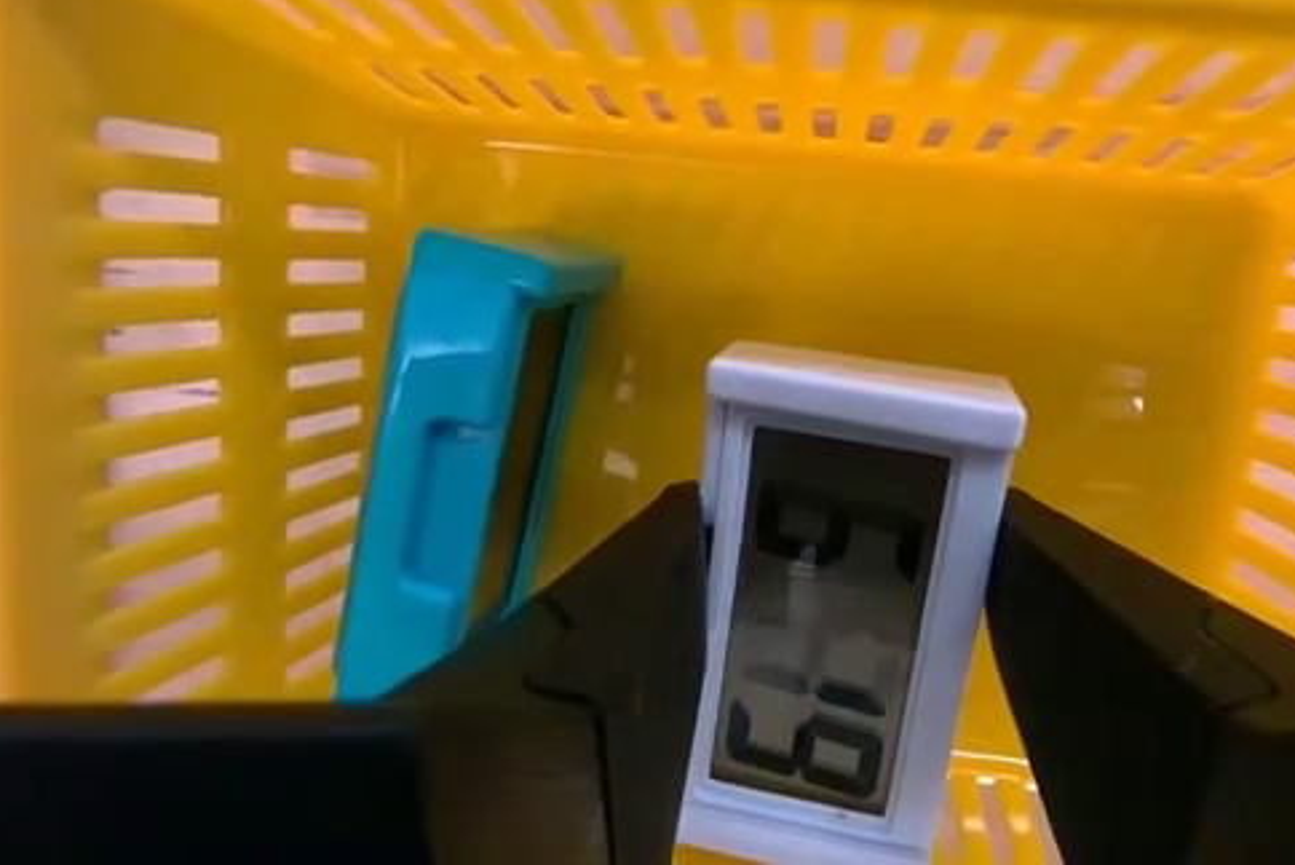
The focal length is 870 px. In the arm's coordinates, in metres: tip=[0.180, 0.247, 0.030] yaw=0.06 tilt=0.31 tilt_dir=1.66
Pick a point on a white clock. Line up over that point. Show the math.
White clock: pixel (844, 601)
Spot straight below the gripper: (844, 542)
Error right in the picture ~ -0.001 m
Error up in the picture ~ -0.004 m
Picture right, in the arm's axes = (cos(yaw), sin(yaw)) = (cos(0.06), sin(0.06)) = (0.998, 0.060)
Picture up, in the arm's axes = (-sin(yaw), cos(yaw)) = (-0.060, 0.998)
Move = error right * picture right + error up * picture up = -0.001 * (0.998, 0.060) + (-0.004) * (-0.060, 0.998) = (-0.001, -0.004) m
Goal = tip + move = (0.180, 0.247) + (-0.001, -0.004) = (0.179, 0.243) m
Distance to move = sqrt((-0.001)**2 + (-0.004)**2) = 0.004 m
Lined up before the move (within 0.02 m)? 0.004 < 0.02, so yes
